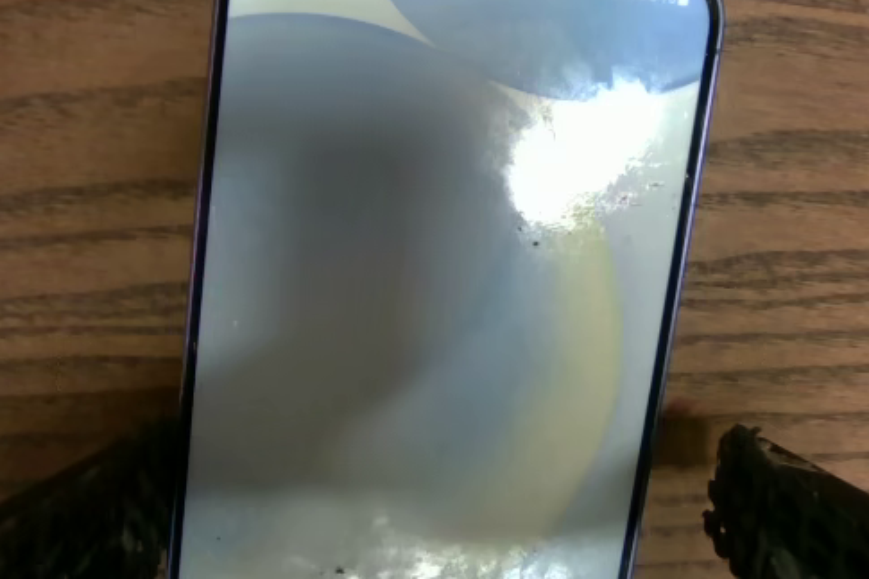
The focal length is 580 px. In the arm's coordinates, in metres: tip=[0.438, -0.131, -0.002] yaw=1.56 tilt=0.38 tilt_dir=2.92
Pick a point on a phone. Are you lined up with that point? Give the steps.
Phone: pixel (461, 79)
Going straight down, the gripper lands at: (445, 454)
Offset right in the picture ~ 0.001 m
Offset up in the picture ~ 0.062 m
Picture right, in the arm's axes = (cos(yaw), sin(yaw)) = (cos(1.56), sin(1.56)) = (0.011, 1.000)
Picture up, in the arm's axes = (-sin(yaw), cos(yaw)) = (-1.000, 0.011)
Move = offset right * picture right + offset up * picture up = 0.001 * (0.011, 1.000) + 0.062 * (-1.000, 0.011) = (-0.062, 0.002) m
Goal = tip + move = (0.438, -0.131) + (-0.062, 0.002) = (0.376, -0.129) m
Distance to move = sqrt((-0.062)**2 + 0.002**2) = 0.062 m
Lined up (within 0.02 m)? 0.062 >= 0.02, so no
